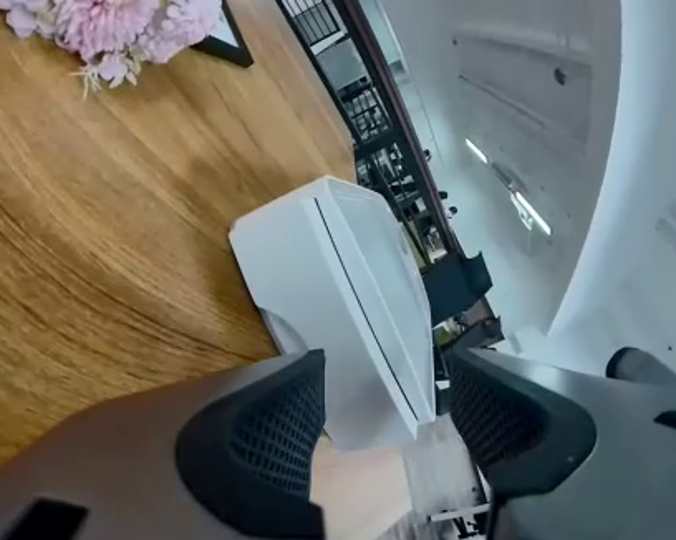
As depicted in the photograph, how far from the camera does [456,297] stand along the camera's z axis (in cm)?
161.3

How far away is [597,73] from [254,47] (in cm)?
173.8

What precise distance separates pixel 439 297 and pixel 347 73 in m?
5.291

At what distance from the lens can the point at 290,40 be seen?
19.85 inches

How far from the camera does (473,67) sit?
11.196 feet

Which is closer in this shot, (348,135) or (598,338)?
(348,135)

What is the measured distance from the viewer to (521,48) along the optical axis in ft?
6.694

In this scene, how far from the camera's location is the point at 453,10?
9.091ft

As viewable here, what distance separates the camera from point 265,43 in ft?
1.135

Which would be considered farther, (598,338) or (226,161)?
(598,338)

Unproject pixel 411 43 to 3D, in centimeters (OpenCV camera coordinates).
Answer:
(122.9, -429.9, 347.5)

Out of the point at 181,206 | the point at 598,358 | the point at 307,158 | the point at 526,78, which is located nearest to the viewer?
the point at 181,206

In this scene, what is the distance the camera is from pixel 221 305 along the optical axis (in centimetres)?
15.2

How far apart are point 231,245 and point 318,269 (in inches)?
2.75

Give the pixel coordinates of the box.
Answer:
[348,285]

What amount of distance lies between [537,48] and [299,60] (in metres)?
3.659

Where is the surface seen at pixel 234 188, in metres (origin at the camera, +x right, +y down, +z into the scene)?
(-0.086, -0.064, 0.194)

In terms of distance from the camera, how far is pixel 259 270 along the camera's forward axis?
162mm
